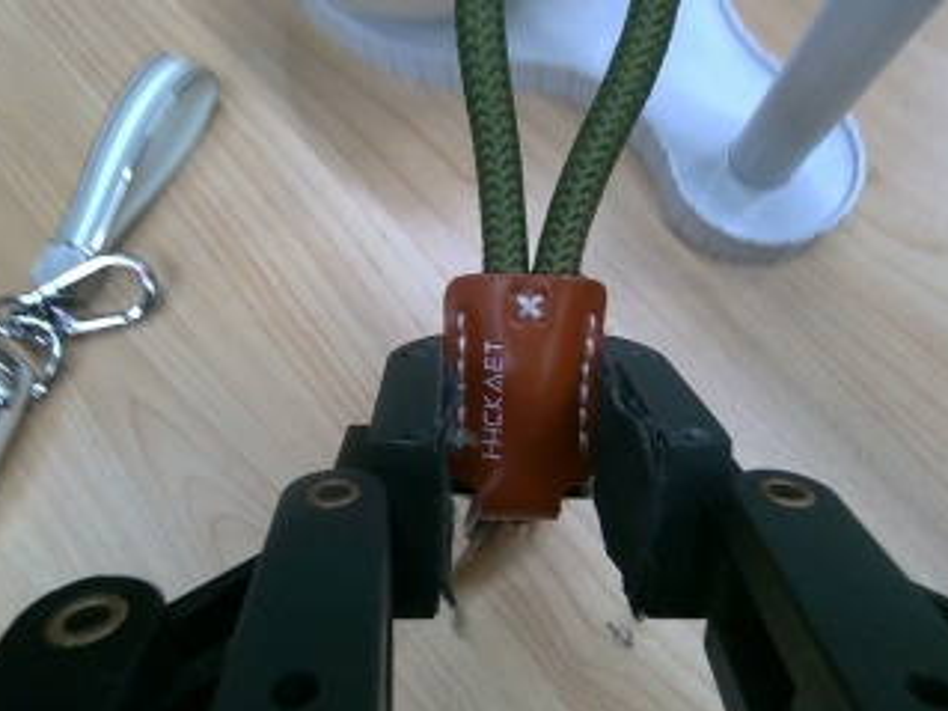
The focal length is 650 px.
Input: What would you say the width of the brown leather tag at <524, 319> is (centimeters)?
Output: Maybe 1.9 centimeters.
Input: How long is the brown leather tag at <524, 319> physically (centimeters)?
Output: Roughly 3.5 centimeters.
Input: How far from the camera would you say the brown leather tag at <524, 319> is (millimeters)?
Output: Approximately 89 millimeters.
